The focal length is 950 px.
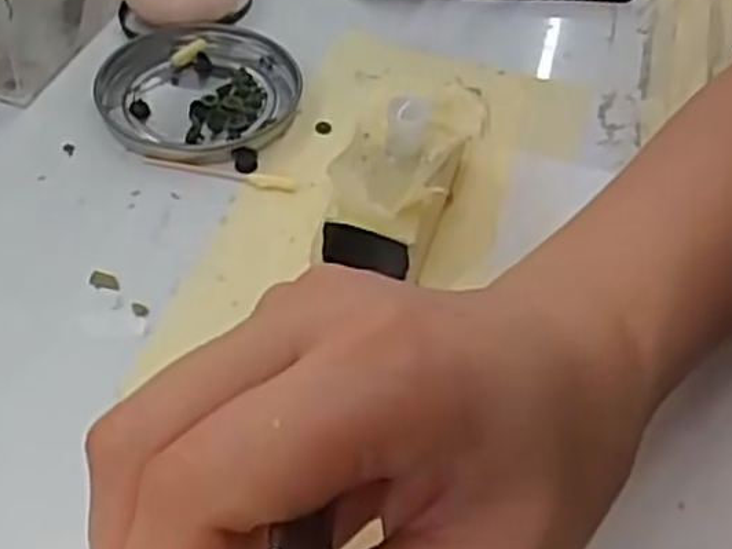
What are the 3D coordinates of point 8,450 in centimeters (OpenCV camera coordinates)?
(-9.9, 4.8, 26.7)

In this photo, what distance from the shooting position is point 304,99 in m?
0.37

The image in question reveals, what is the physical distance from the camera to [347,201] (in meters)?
0.29

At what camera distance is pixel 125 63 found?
38.2cm

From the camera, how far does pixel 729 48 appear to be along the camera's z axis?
0.42m

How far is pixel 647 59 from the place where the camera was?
1.341ft

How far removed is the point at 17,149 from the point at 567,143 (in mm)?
210

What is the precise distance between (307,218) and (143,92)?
0.320ft

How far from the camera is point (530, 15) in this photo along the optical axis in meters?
0.43

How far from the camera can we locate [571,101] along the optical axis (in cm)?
38.5

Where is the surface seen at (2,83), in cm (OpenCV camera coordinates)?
(-14.4, -7.5, 36.1)

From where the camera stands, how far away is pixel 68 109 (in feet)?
1.18

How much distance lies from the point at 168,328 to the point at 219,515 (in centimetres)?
15.4

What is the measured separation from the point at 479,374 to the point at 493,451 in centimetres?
1.5

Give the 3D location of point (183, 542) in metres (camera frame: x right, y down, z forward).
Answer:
(-0.028, 0.040, 0.149)

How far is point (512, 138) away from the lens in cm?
36.5

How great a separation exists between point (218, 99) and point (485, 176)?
0.11 metres

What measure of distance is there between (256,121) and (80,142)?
67 millimetres
